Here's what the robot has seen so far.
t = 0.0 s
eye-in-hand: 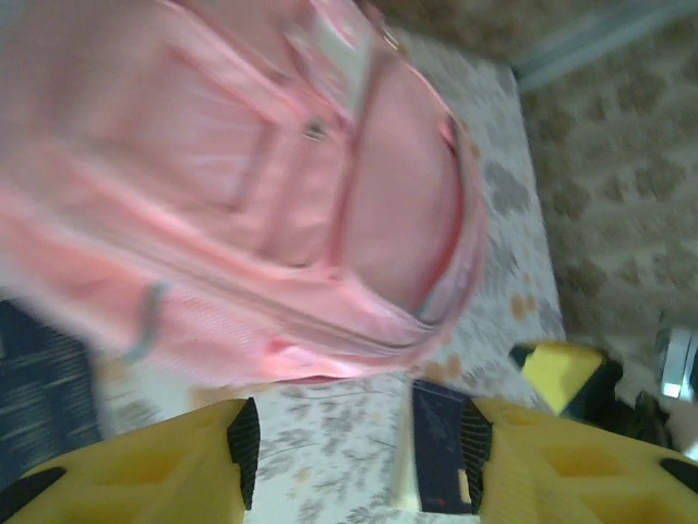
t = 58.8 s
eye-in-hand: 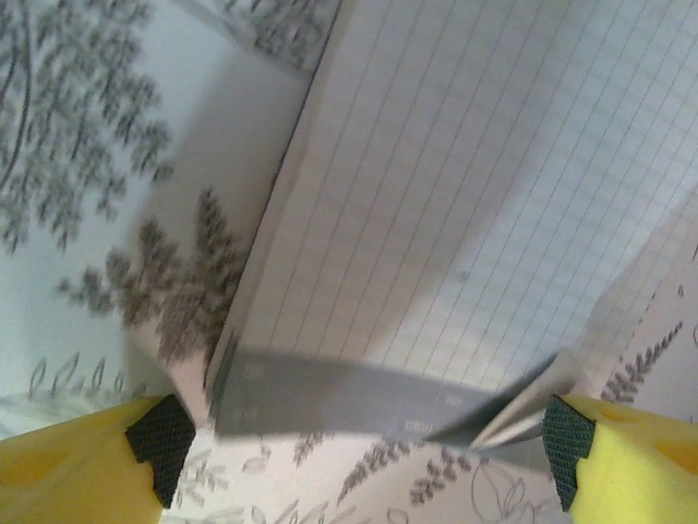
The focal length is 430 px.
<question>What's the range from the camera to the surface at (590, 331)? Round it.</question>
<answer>12 centimetres</answer>
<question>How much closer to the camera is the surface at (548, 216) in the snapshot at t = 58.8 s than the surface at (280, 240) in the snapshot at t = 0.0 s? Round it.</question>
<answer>16 centimetres</answer>
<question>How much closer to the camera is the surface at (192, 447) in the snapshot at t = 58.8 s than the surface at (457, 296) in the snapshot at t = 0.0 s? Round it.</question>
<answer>29 centimetres</answer>
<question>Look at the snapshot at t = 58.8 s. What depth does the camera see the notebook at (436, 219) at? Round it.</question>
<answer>9 centimetres</answer>
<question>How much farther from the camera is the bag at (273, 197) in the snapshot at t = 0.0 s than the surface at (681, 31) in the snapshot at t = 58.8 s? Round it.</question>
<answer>17 centimetres</answer>
